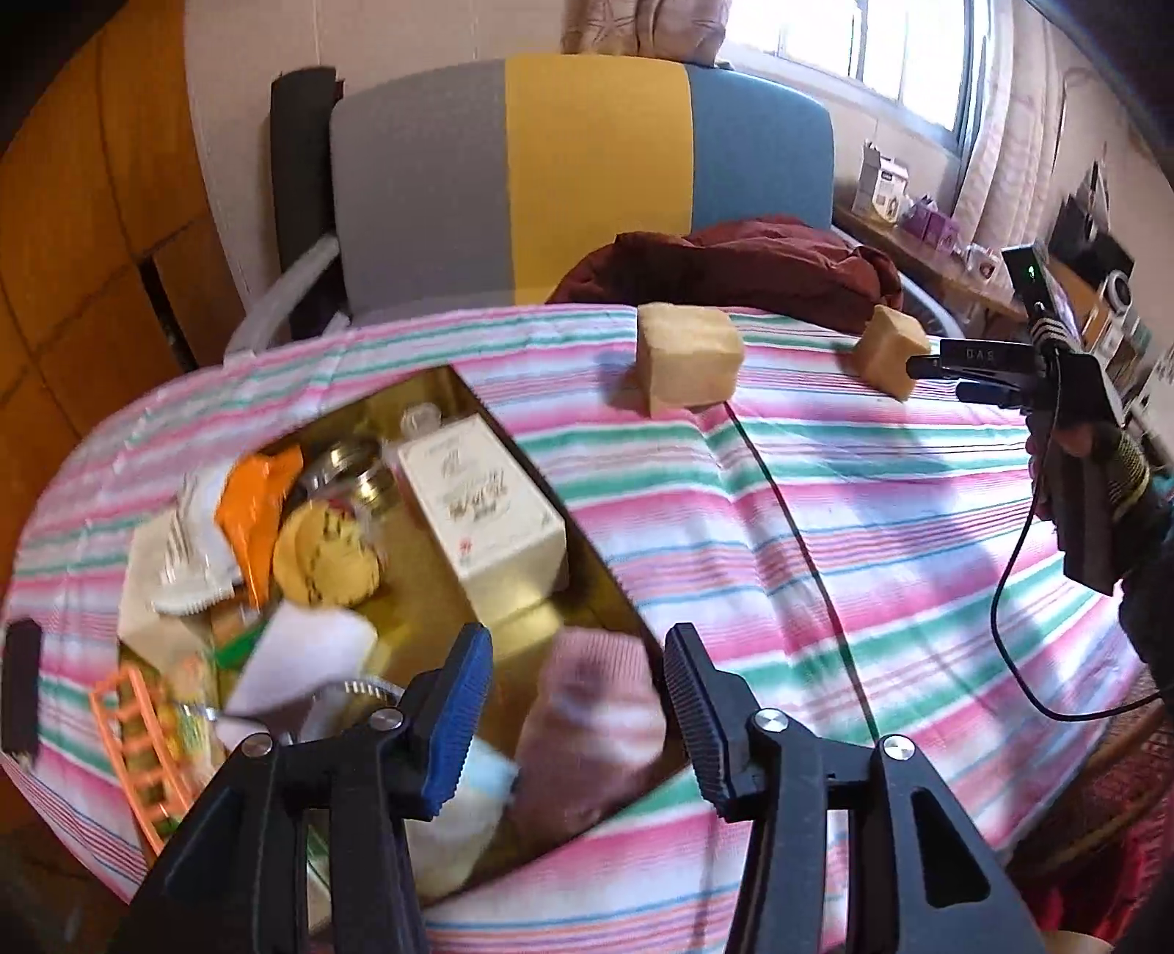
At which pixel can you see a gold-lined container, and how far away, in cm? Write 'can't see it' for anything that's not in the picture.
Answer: (514, 654), 21.5cm
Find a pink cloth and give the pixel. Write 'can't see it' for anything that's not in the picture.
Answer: (595, 720)
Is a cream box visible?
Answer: Yes.
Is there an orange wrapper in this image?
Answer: Yes.
